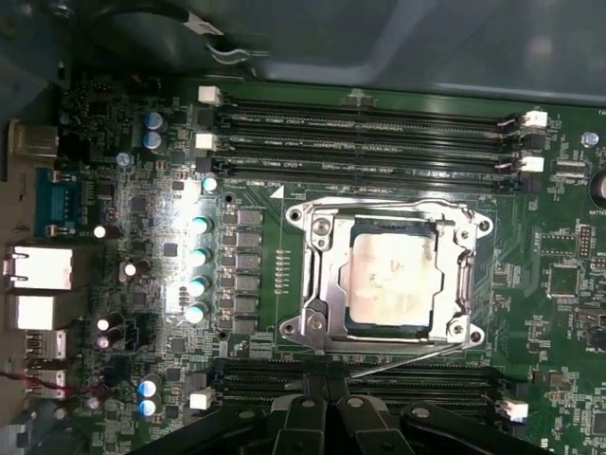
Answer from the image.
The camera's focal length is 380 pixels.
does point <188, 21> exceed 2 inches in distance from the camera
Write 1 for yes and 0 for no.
1

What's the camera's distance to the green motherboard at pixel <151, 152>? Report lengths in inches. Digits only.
7.1

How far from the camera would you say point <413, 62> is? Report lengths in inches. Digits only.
6.2

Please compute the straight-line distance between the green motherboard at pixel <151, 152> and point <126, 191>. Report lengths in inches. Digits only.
0.9

